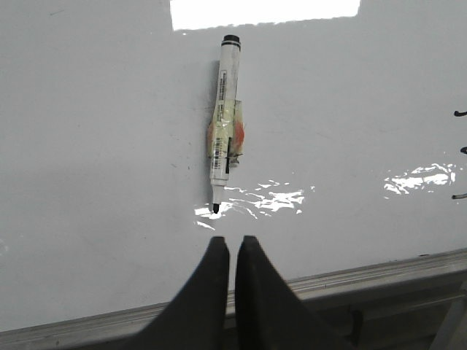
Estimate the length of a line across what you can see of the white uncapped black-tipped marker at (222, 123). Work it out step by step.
Physical size ≈ 13.5 cm
Edges: (215, 213), (230, 35)
Size in pixels = √((230 - 215)² + (213 - 35)²) = 179 px
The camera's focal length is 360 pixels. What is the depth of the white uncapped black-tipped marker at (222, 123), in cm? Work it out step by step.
Distance = focal length × physical size / size in pixels = 360 × 13.5 / 179 = 27.2 cm
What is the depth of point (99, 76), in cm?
27.9
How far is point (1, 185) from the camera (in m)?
0.264
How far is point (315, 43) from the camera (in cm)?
31.0
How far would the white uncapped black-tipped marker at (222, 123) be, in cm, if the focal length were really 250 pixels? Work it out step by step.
Distance = focal length × physical size / size in pixels = 250 × 13.5 / 179 = 18.9 cm
